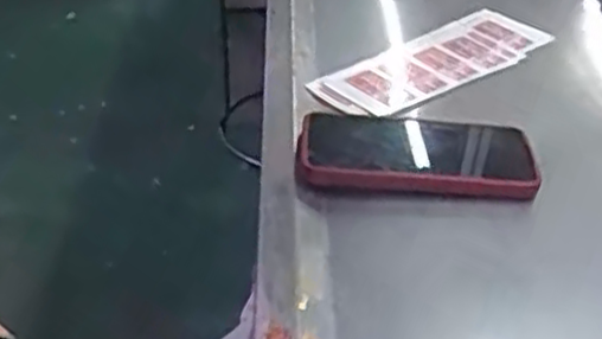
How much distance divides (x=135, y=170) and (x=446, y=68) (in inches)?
49.92

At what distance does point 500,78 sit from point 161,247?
1.132 metres

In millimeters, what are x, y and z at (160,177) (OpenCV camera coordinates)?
(-304, 17, 1896)

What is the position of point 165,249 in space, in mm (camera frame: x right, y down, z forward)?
(-276, 163, 1772)

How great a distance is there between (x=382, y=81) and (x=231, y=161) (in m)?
1.133

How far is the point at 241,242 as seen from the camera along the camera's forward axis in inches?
66.68

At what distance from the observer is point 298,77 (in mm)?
733

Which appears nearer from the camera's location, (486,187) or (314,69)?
(486,187)

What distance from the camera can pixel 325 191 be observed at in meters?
0.595

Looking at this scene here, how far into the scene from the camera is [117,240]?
1.844m

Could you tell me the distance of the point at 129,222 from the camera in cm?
184.2

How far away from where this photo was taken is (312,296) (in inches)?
19.72

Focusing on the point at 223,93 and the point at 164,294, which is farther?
the point at 223,93

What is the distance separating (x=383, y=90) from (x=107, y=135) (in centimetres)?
141.4

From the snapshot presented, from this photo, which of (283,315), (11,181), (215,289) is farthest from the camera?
(11,181)

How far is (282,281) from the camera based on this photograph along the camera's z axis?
51.6cm

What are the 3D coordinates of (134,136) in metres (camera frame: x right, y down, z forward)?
(-0.380, -0.074, 2.009)

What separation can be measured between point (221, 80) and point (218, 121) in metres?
0.112

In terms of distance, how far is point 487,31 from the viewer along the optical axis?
0.826 meters

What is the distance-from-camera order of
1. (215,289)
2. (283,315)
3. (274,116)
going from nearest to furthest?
(283,315) → (274,116) → (215,289)

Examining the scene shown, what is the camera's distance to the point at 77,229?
1891mm

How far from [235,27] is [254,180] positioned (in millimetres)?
520

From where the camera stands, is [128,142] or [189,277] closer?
[189,277]
